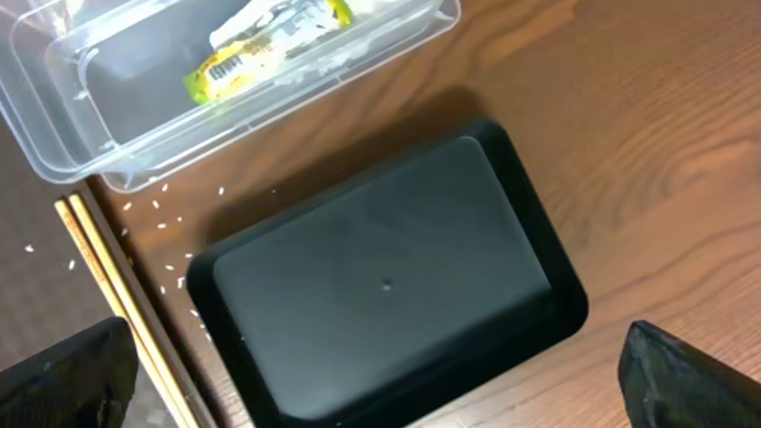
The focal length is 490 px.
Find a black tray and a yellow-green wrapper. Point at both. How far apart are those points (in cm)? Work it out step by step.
Black tray: at (376, 284), depth ≈ 40.5 cm
Yellow-green wrapper: at (263, 41), depth ≈ 37.3 cm
Difference in the image plane ≈ 20.9 cm
Depth difference = 40.5 - 37.3 = 3.2 cm
Straight-line distance = sqrt(difference in the image plane^2 + depth difference^2) = sqrt(20.9^2 + 3.2^2) = 21.1 cm
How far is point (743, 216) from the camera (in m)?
0.435
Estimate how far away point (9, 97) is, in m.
0.297
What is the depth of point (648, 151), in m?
0.431
